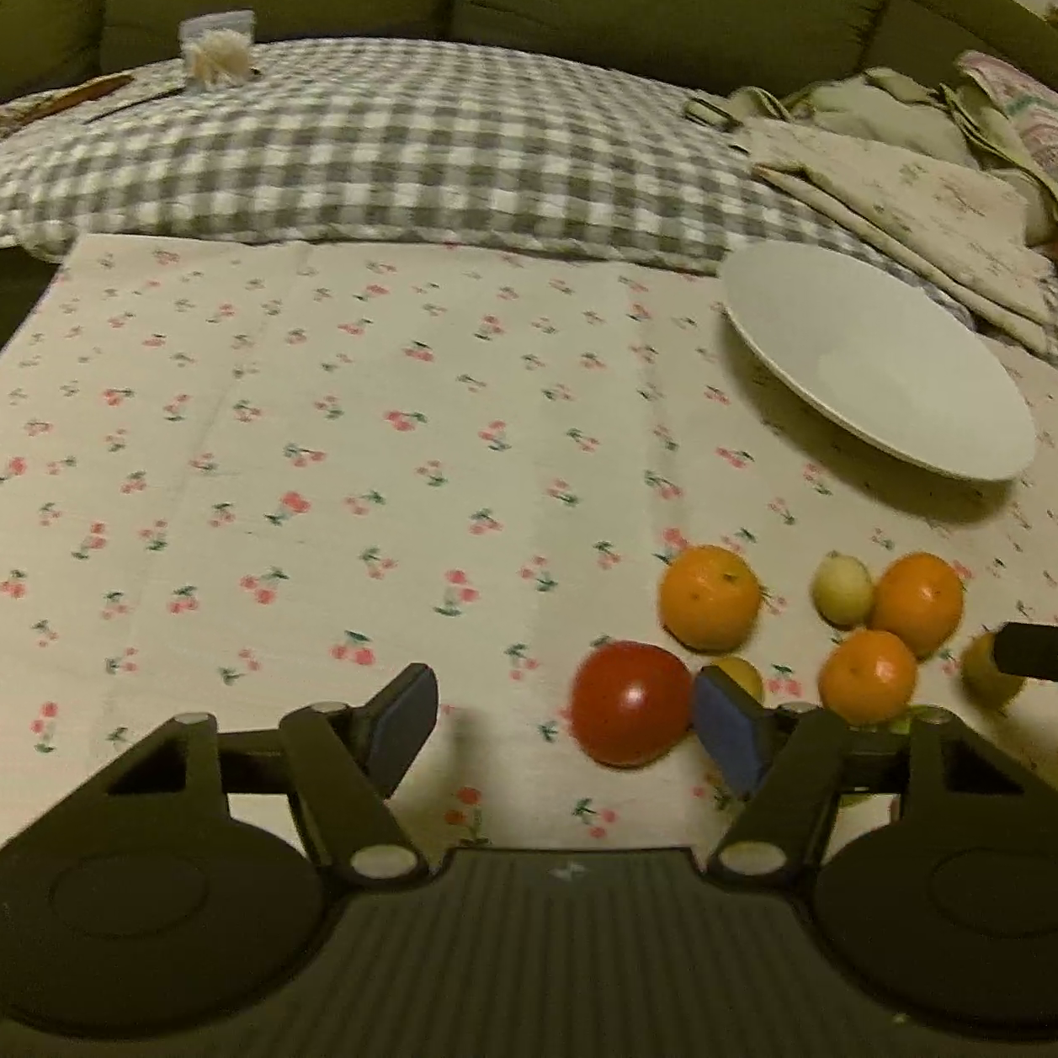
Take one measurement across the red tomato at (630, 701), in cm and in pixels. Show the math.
True span ≈ 3.7 cm
Endpoints: (630, 642), (630, 767)
Span in pixels = 767 - 642 = 125 px
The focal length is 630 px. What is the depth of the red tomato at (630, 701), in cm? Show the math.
Depth = focal length × true span / span in pixels = 630 × 3.7 / 125 = 18.6 cm
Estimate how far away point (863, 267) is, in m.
0.37
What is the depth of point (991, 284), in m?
0.40
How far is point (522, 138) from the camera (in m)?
0.35
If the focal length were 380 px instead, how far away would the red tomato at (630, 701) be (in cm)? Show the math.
Depth = focal length × true span / span in pixels = 380 × 3.7 / 125 = 11.2 cm
